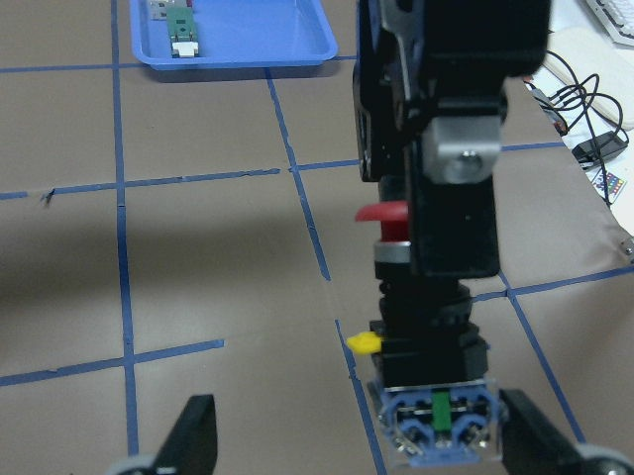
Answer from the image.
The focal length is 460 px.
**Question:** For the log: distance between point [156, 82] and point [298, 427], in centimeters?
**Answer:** I get 55.2 cm.

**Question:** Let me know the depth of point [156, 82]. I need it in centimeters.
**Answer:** Close to 72.0 cm.

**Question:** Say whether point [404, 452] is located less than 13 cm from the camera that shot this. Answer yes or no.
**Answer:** no

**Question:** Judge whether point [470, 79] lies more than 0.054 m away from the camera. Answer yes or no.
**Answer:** yes

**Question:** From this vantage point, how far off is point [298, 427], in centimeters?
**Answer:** 48.7 cm from the camera.

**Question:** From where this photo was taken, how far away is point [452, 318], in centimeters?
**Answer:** Roughly 16.7 cm from the viewpoint.

